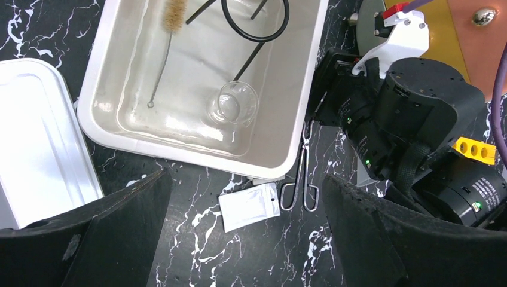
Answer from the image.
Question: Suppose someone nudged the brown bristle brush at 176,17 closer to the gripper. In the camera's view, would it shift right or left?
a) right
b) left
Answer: a)

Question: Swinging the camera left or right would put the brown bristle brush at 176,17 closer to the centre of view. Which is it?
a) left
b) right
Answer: a)

